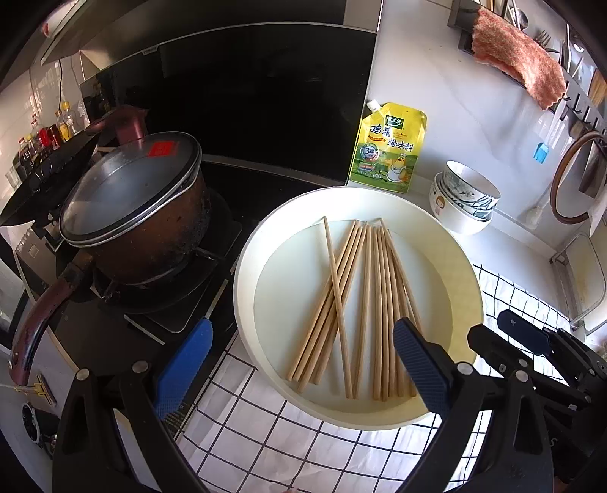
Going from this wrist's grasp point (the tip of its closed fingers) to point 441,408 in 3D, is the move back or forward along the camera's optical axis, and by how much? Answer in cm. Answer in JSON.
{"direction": "back", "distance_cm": 7.4}

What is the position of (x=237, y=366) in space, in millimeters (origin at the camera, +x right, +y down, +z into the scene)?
(-74, 125, 232)

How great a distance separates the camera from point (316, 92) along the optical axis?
11.66 inches

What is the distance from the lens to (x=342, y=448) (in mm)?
187

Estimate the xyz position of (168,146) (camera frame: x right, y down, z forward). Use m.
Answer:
(-0.141, -0.113, 0.193)

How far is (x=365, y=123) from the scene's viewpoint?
0.365m

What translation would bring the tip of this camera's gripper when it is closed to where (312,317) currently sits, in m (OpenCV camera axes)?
(0.010, 0.034, 0.121)

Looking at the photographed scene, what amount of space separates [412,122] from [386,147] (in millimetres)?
72

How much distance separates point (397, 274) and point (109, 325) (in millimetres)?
417

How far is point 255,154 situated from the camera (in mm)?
426

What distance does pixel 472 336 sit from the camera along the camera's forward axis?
0.117 meters

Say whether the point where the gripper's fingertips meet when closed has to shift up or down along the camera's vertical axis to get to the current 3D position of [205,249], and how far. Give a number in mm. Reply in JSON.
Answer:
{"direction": "up", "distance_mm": 41}

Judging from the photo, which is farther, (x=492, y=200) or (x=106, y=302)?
(x=492, y=200)

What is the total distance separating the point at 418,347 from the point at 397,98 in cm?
41.9

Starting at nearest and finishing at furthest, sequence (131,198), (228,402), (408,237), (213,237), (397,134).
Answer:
(131,198) < (228,402) < (213,237) < (408,237) < (397,134)

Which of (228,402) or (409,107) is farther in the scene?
(409,107)

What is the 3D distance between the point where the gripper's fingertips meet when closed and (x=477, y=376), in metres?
0.097

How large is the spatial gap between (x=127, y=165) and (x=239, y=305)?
7.34 inches

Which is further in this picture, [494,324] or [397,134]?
[397,134]

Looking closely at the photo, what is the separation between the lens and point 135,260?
18.2cm

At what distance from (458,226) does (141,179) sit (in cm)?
45.5

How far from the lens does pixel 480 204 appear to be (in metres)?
0.285

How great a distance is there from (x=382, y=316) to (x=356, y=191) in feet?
0.549

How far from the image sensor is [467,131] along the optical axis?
310 millimetres

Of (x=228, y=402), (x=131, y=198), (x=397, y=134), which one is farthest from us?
(x=397, y=134)

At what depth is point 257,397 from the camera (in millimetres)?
214

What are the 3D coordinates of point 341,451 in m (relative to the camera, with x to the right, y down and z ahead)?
(0.042, 0.215, 0.185)
